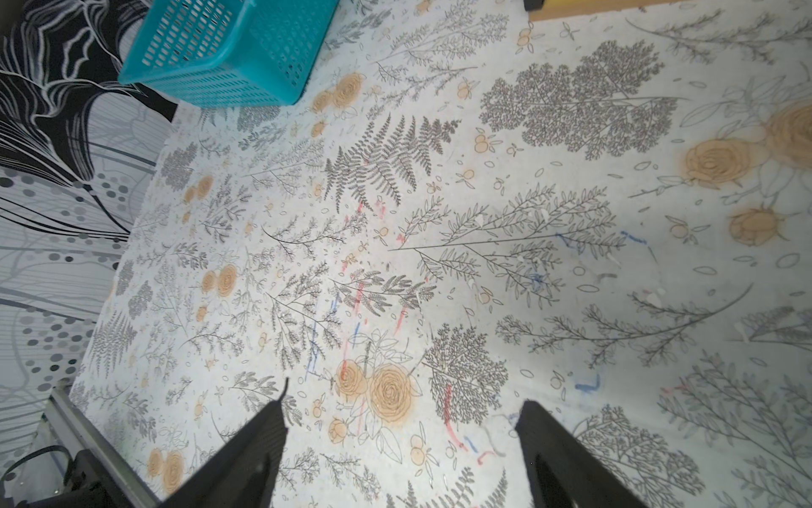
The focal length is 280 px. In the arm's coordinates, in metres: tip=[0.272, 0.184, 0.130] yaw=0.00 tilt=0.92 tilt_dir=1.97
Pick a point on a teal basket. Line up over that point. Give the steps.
Teal basket: at (220, 58)
Going straight down, the gripper lands at: (482, 391)
Error right in the picture: about -0.204 m
Error up in the picture: about 0.279 m
Picture right, in the arm's axes = (cos(yaw), sin(yaw)) = (cos(0.00), sin(0.00)) = (1.000, 0.000)
Picture up, in the arm's axes = (-sin(yaw), cos(yaw)) = (0.000, 1.000)
Move = error right * picture right + error up * picture up = -0.204 * (1.000, 0.000) + 0.279 * (0.000, 1.000) = (-0.204, 0.279) m
Target = tip + move = (0.272, 0.184) + (-0.204, 0.279) = (0.068, 0.463) m
Length of the move = sqrt((-0.204)^2 + 0.279^2) = 0.346 m
Lined up before the move (within 0.02 m)? 0.346 >= 0.02, so no
